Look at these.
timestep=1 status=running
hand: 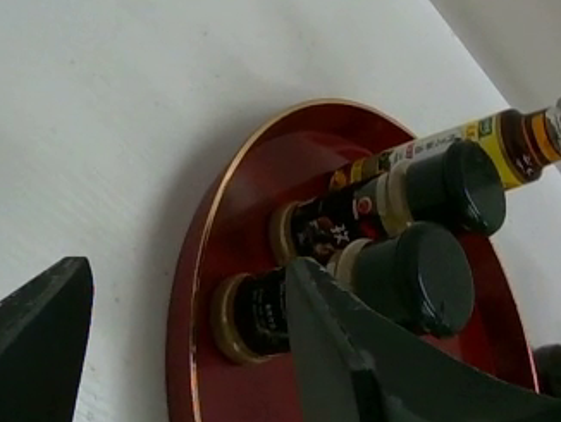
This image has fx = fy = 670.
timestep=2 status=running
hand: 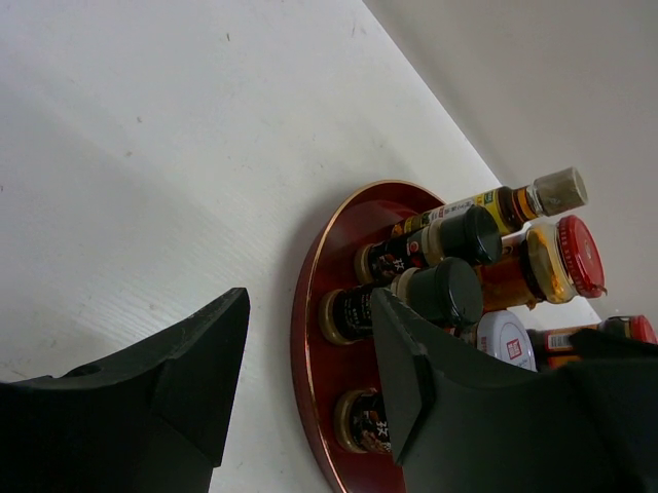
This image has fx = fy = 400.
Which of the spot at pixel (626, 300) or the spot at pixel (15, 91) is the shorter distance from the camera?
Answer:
The spot at pixel (15, 91) is closer.
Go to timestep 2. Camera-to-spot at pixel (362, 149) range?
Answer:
379 millimeters from the camera.
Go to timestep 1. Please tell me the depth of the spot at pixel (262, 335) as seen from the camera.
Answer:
Around 278 millimeters.
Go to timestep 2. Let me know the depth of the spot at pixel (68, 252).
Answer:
About 191 millimeters from the camera.
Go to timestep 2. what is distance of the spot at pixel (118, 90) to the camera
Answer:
Maybe 229 millimeters.
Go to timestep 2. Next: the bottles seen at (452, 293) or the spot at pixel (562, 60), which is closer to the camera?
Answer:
That's the bottles seen at (452, 293).
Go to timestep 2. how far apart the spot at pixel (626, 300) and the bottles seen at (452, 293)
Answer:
Close to 746 millimeters.
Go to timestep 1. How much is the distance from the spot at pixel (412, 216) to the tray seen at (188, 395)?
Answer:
Estimated: 116 millimeters.
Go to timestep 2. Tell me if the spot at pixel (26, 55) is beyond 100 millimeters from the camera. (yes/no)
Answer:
Yes.
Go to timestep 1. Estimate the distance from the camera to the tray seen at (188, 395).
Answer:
Estimated at 253 millimeters.
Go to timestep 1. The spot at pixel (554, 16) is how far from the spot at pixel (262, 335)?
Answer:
Straight line: 447 millimeters.
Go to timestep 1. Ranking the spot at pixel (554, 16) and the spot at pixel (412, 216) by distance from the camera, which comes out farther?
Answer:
That's the spot at pixel (554, 16).
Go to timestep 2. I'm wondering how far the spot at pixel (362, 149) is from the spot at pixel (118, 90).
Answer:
Just about 216 millimeters.
